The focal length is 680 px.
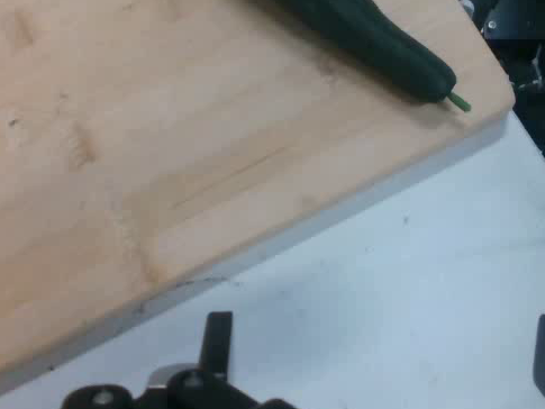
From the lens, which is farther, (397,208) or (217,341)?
(397,208)

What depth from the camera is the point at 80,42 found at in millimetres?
350

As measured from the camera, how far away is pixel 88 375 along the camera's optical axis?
31.7cm

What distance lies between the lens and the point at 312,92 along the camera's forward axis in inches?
13.09

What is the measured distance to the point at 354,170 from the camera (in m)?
0.322

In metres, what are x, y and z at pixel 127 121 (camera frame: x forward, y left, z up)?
(0.338, 0.072, 0.041)

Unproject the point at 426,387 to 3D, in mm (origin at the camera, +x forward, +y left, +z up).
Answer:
(302, -68, -81)

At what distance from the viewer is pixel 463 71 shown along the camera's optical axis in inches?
12.94

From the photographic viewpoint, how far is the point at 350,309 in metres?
0.312

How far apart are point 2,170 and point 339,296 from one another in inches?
6.97

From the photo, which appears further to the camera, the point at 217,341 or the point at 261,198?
the point at 261,198

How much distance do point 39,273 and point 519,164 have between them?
9.16 inches

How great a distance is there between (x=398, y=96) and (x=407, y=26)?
3.6 cm

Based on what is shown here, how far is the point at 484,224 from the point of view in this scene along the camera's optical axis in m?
0.316

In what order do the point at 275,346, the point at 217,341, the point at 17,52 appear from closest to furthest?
the point at 217,341 → the point at 275,346 → the point at 17,52

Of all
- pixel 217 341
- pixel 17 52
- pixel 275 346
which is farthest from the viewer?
pixel 17 52

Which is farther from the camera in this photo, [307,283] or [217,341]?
[307,283]

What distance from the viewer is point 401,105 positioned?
32.7 centimetres

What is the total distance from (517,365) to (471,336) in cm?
2.2

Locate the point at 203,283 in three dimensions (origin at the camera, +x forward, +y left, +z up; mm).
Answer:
(321, 33, -38)

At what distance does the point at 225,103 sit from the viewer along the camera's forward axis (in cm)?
33.6

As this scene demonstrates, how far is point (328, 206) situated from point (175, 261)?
0.077m

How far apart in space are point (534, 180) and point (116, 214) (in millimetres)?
198
